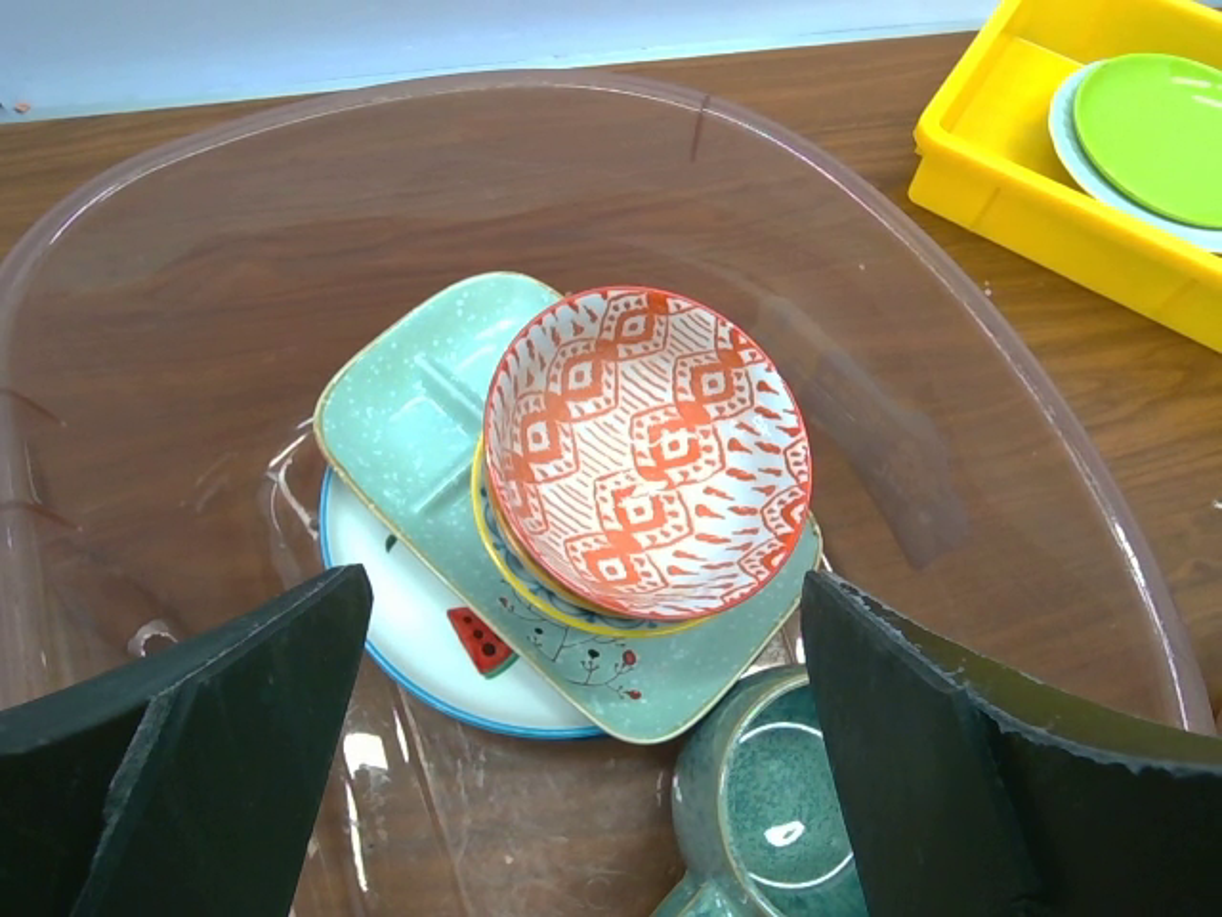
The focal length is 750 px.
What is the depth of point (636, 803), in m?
0.337
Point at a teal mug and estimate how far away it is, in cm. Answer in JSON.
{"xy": [760, 831], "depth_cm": 32.5}
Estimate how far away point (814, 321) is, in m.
0.339
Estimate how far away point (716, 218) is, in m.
0.336
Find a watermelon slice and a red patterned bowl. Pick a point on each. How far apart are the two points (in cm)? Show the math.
Watermelon slice: pixel (489, 654), depth ≈ 30.7 cm
Red patterned bowl: pixel (646, 447), depth ≈ 29.7 cm
Difference in the image plane ≈ 10.6 cm
Depth difference = 30.7 − 29.7 = 1.0 cm
Total distance = √(difference in the image plane² + depth difference²) = √(10.6² + 1.0²) = 10.6 cm
